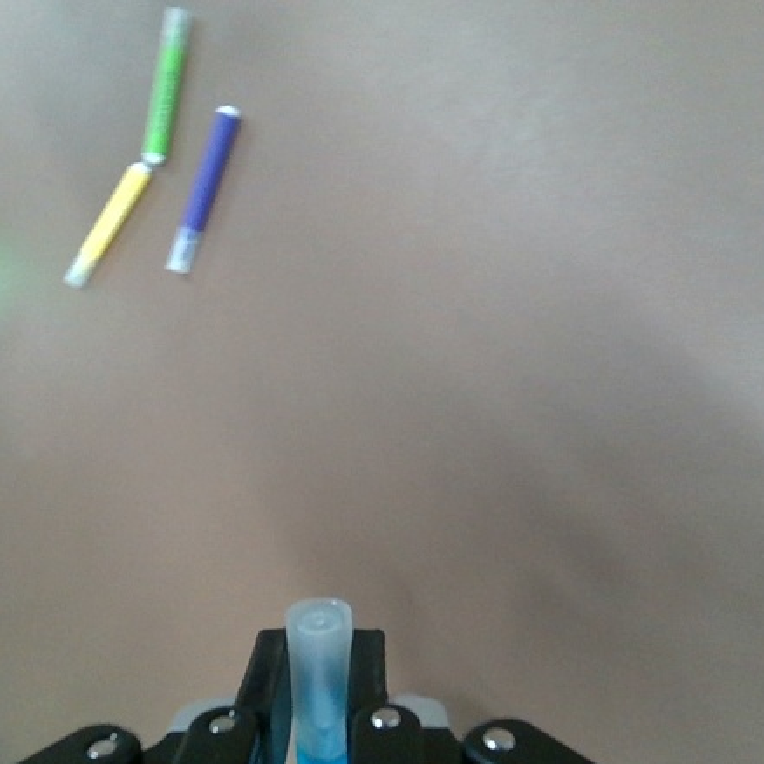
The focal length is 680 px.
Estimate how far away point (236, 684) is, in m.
0.468
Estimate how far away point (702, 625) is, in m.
0.305
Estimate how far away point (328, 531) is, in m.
0.434
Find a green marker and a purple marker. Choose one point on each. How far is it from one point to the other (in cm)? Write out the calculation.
Green marker: pixel (170, 88), depth ≈ 56.7 cm
Purple marker: pixel (227, 117), depth ≈ 51.8 cm
Gap across the image ≈ 7.6 cm
Depth gap = 56.7 − 51.8 = 4.9 cm
Total distance = √(gap across the image² + depth gap²) = √(7.6² + 4.9²) = 9.0 cm
